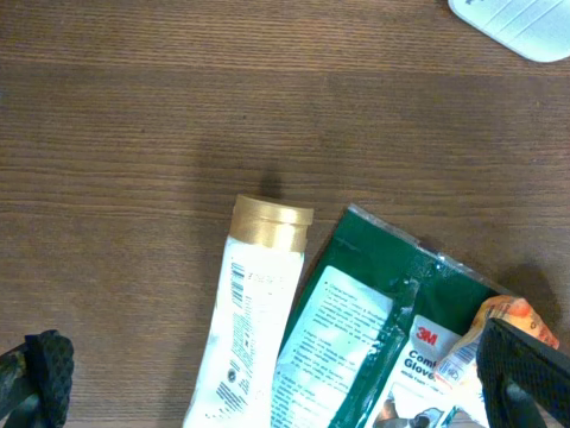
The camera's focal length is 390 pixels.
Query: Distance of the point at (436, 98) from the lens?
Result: Approximately 274 millimeters
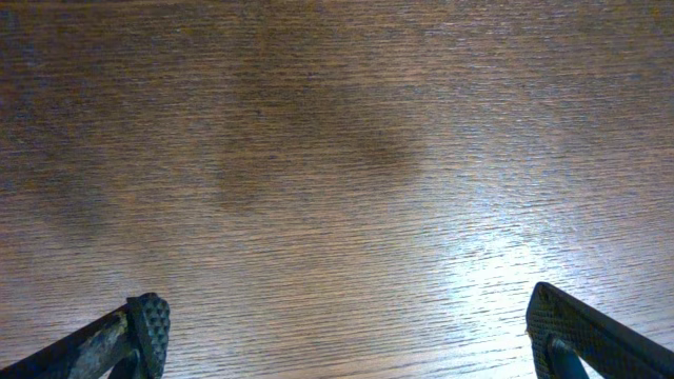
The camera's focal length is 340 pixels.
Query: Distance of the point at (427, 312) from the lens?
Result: Approximately 143 millimeters
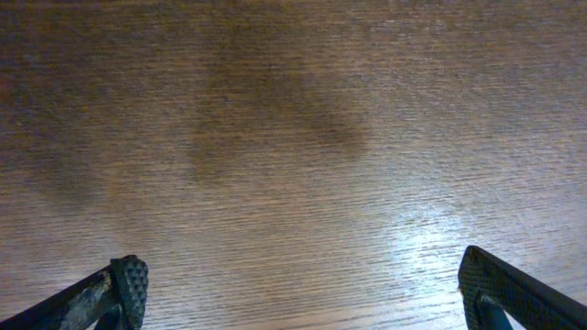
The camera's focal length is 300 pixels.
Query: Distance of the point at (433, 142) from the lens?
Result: Approximately 120 millimeters
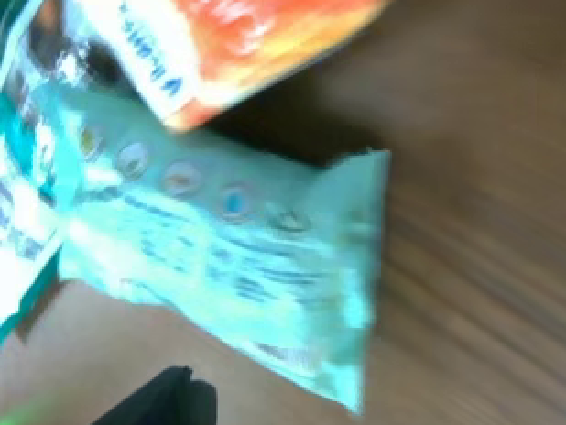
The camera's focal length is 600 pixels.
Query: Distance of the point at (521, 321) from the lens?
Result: Approximately 162 millimeters
